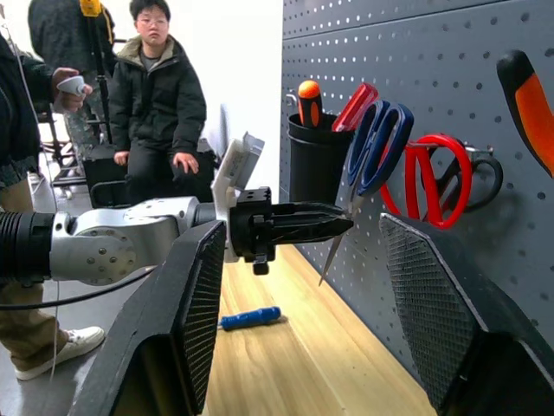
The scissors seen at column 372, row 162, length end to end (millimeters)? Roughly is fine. 98
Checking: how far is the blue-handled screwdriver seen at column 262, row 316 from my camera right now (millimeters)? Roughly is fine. 494
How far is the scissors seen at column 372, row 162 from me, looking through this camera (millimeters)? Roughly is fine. 259
